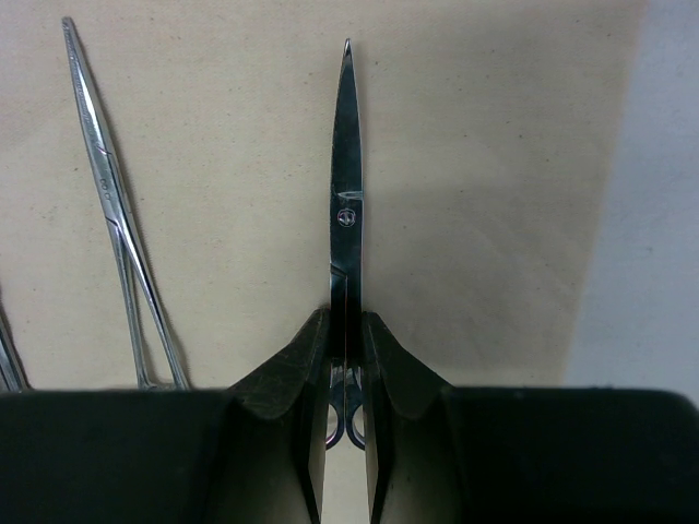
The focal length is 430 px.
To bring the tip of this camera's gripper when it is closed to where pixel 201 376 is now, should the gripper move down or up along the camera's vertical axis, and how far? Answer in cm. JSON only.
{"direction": "down", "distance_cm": 2.4}

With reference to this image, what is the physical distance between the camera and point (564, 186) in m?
0.123

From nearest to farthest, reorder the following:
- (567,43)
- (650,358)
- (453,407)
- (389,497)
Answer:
(453,407) < (389,497) < (567,43) < (650,358)

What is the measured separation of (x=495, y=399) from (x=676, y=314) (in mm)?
141

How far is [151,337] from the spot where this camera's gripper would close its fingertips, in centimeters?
6.8

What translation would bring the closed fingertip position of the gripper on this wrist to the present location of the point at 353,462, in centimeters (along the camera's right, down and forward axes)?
(0.5, 6.1, 1.9)

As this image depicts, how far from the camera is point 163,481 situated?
0.097 feet

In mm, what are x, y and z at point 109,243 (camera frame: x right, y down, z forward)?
(-77, -5, 139)

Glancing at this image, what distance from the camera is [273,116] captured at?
0.120 metres

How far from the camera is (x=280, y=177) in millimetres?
127

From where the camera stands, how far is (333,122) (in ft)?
0.394

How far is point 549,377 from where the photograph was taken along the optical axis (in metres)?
0.149

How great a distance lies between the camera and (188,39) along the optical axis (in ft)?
0.374

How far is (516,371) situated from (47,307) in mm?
166

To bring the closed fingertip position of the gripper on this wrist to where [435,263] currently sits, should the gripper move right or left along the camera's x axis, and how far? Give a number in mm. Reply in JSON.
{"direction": "right", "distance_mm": 30}

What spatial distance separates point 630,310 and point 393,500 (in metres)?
0.111

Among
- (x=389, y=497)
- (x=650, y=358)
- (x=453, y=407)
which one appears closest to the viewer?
(x=453, y=407)

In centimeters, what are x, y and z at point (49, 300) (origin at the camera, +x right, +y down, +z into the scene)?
(-10.4, 1.4, 14.9)

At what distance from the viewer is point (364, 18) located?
10.9 centimetres

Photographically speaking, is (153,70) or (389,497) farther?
(153,70)

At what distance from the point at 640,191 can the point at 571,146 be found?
0.025 meters

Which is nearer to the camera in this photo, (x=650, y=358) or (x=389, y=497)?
(x=389, y=497)

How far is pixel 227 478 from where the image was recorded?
34mm

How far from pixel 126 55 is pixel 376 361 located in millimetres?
105

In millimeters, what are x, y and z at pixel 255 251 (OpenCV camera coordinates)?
(-29, -3, 137)

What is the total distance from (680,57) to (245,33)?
0.371 feet
